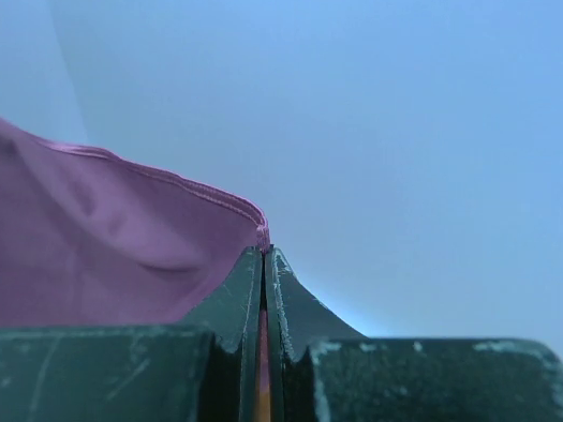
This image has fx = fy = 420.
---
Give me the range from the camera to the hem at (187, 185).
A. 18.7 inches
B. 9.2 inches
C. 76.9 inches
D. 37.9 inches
B
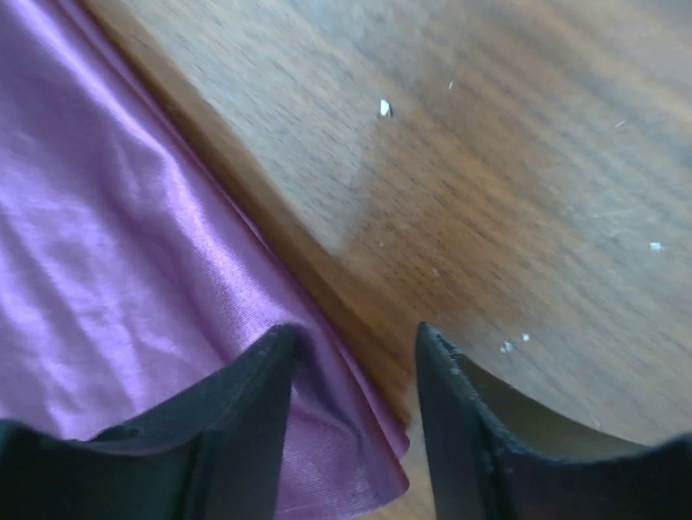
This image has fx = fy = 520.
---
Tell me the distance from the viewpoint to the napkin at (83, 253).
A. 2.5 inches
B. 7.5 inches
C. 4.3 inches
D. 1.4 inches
B
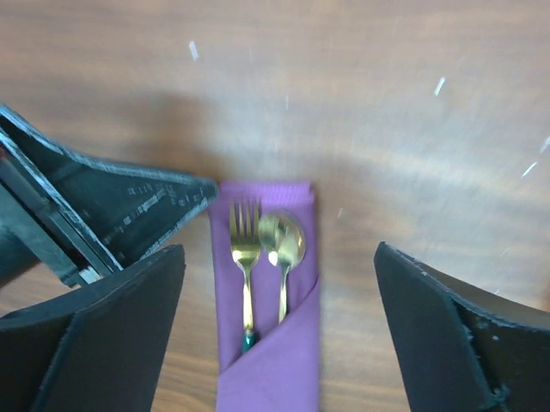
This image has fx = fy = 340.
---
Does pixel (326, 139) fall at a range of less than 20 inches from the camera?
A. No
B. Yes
B
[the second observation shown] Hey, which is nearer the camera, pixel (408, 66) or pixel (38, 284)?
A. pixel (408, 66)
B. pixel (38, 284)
A
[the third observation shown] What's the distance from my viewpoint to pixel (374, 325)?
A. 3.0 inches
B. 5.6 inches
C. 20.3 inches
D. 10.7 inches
D
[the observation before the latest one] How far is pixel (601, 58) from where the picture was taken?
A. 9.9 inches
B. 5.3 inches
B
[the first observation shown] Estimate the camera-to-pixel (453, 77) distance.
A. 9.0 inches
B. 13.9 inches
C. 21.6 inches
B
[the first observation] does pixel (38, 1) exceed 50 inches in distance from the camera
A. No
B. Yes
A
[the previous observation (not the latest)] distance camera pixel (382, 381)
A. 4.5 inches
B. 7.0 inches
B
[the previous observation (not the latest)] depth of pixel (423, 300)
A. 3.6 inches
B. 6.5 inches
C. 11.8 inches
B
